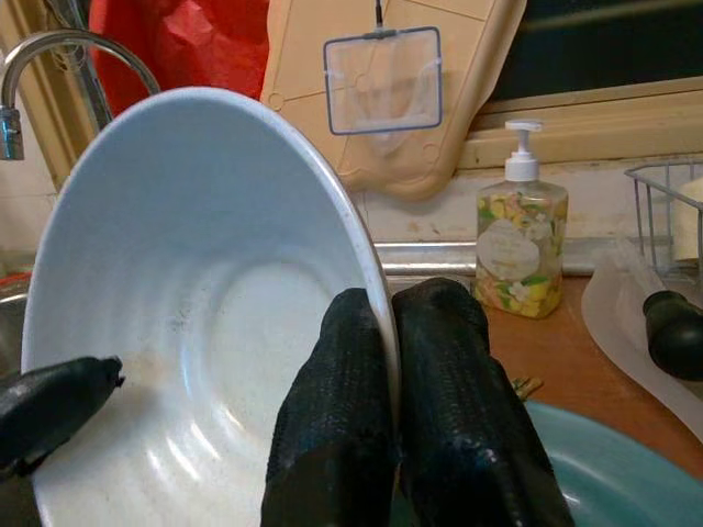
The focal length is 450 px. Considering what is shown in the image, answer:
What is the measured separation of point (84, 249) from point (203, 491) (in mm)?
104

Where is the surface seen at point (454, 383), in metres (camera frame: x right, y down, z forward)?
(0.015, 0.018, 0.062)

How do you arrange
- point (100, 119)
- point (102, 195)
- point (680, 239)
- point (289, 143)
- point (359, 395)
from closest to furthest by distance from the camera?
point (359, 395), point (289, 143), point (102, 195), point (680, 239), point (100, 119)

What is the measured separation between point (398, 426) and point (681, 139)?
53.6cm

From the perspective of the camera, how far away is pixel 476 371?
0.064 m

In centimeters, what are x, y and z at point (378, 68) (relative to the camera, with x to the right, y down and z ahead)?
(3.2, -20.7, 48.0)

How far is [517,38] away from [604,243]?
26.3 cm

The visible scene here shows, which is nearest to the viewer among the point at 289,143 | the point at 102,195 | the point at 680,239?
the point at 289,143

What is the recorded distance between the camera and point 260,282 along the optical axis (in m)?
0.165

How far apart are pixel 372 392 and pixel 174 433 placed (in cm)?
14.8

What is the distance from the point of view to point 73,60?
692 mm

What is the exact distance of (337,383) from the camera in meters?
0.063

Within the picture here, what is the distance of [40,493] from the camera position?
16.3 centimetres

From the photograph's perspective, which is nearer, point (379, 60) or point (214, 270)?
point (214, 270)

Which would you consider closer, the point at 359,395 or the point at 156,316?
the point at 359,395

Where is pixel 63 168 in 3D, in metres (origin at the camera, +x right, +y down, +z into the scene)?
(-0.480, -0.149, 0.734)

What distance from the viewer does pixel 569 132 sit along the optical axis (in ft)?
1.603

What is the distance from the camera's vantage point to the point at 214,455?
0.170 metres

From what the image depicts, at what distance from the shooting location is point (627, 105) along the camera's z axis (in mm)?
497

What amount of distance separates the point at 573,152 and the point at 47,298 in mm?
506

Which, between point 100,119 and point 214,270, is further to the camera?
point 100,119

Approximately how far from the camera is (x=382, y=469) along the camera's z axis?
58 mm

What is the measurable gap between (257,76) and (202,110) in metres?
0.541
